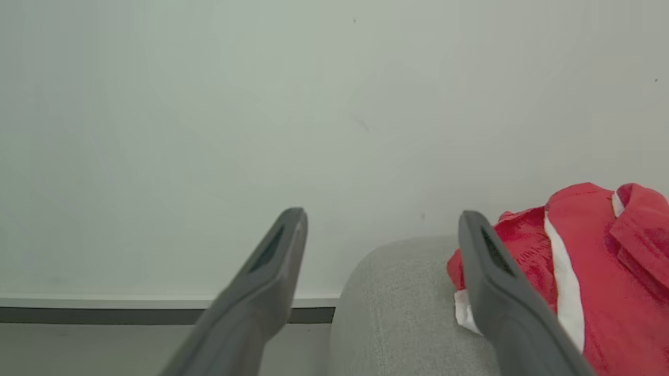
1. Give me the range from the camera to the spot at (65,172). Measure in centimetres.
70.9 centimetres.
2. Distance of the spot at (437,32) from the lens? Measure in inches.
24.0 inches.
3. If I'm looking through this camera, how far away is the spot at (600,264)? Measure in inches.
10.1 inches.
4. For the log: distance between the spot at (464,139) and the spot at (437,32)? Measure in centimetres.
19.0 centimetres.
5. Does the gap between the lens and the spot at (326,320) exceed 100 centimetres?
No.
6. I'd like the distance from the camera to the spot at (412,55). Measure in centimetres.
62.5 centimetres.
